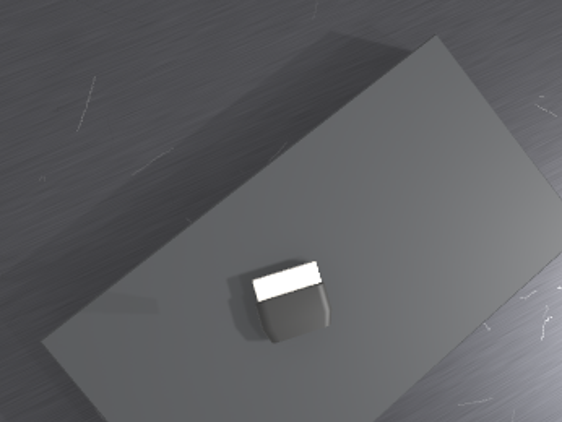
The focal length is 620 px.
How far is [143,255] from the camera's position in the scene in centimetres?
28.7

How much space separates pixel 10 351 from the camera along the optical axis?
0.921ft

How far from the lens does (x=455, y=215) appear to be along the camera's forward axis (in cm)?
27.0

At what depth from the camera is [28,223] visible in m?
0.283

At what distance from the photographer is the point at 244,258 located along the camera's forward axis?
26.1cm

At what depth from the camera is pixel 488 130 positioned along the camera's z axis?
0.896ft

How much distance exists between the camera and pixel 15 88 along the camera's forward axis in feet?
0.932

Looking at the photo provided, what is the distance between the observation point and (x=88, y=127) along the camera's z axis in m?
0.287
